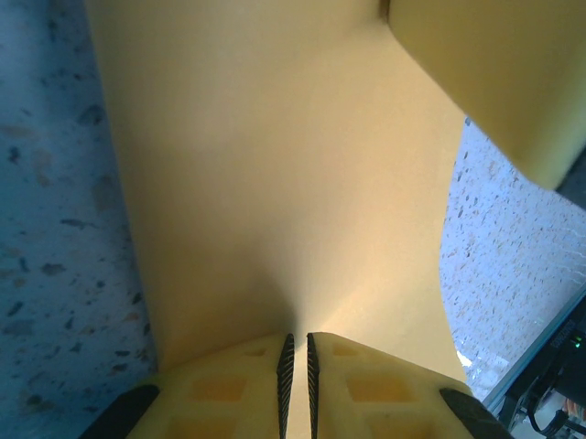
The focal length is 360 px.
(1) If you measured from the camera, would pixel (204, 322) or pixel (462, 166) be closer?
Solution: pixel (204, 322)
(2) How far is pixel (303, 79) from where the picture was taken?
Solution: Looks like 2.6 in.
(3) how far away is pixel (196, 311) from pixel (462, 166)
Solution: approx 3.7 in
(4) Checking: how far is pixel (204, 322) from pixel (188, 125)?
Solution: About 1.6 in apart.
